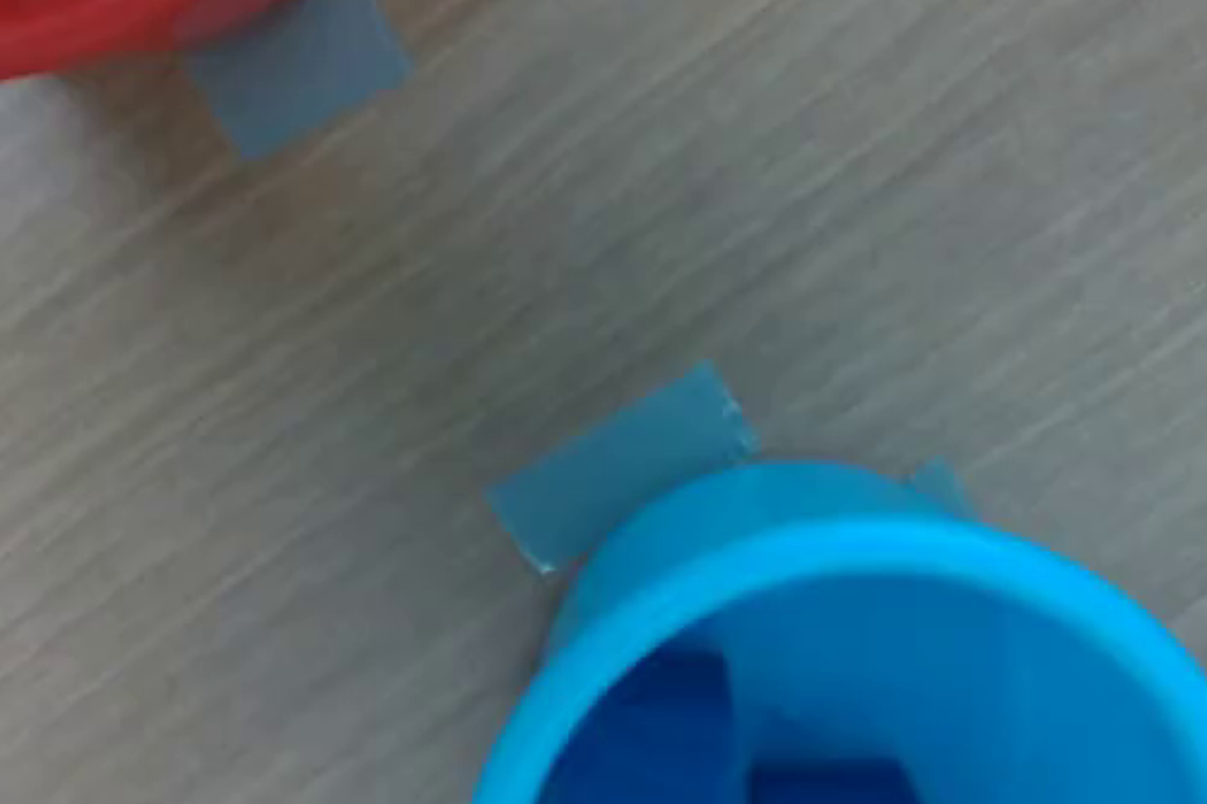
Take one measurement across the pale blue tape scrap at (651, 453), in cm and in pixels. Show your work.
Actual span ≈ 4.4 cm
Edge pixels: (512, 535), (736, 404)
Span in the image = √((736 - 512)² + (535 - 404)²) = 259 px
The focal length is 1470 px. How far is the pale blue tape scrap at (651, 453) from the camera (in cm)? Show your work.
Distance from the camera = focal length · actual span / span in the image = 1470 · 4.4 / 259 = 25.0 cm
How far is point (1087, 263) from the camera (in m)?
0.244
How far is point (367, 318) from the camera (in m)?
0.240
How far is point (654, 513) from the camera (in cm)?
23.3
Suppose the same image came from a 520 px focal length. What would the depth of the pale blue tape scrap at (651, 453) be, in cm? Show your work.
Distance from the camera = focal length · actual span / span in the image = 520 · 4.4 / 259 = 8.8 cm
